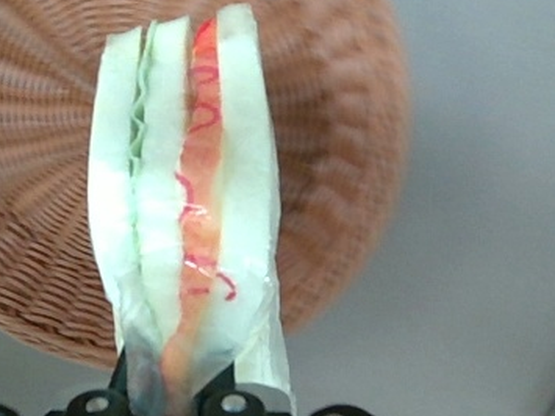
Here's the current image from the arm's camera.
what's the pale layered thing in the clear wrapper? a sandwich, maybe a toy one
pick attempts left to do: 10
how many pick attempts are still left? 10 pick attempts
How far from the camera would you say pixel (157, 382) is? 13.3 cm.
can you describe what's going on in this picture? a black gripper at the bottom edge is holding a pale sandwich in clear wrapping, with green and orange-red layers showing. behind it is a round brown wicker basket on a plain grey surface.
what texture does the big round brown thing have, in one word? woven
